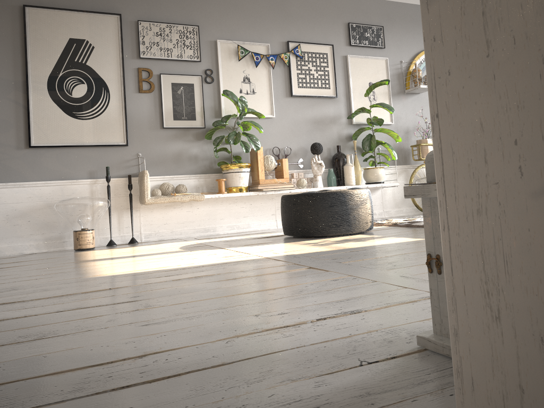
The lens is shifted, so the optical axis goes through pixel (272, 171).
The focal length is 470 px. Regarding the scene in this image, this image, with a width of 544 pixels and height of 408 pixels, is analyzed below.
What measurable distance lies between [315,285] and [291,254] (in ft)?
2.97

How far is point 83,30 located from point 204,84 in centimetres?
119

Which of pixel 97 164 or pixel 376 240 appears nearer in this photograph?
pixel 376 240

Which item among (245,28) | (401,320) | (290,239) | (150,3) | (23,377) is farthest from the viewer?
(245,28)

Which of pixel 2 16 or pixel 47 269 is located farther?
pixel 2 16

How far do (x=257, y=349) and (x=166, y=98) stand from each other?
12.4 feet

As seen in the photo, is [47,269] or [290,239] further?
[290,239]

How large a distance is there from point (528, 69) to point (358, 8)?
5.46 meters

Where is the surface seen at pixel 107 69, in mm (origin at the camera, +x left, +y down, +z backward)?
(1503, -934, -4282)

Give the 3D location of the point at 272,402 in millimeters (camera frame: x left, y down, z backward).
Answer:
(-1, 355, -724)

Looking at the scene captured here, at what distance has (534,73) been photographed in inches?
17.8

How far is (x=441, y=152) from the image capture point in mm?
565

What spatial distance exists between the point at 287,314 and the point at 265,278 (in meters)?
0.63

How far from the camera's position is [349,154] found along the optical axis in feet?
17.5

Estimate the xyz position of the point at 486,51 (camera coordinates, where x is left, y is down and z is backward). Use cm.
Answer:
(-23, -13, -50)

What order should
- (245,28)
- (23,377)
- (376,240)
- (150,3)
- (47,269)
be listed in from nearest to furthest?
(23,377) → (47,269) → (376,240) → (150,3) → (245,28)

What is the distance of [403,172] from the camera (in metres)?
5.62

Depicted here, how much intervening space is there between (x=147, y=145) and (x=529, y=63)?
4.19m

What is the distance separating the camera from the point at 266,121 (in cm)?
493

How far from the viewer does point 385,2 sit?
18.8 ft

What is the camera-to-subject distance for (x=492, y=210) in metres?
0.50

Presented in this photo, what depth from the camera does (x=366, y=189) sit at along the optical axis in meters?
3.61

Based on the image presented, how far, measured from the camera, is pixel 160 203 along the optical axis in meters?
4.11
